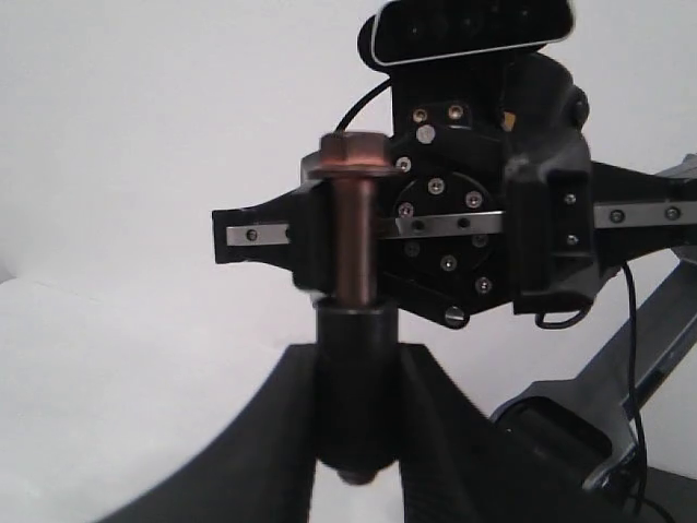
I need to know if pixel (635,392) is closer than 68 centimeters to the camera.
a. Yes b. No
a
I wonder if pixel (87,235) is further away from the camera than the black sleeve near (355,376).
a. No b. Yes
b
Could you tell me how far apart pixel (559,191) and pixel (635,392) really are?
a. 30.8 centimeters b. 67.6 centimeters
a
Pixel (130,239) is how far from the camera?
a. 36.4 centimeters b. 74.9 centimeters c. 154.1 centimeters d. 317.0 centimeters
b
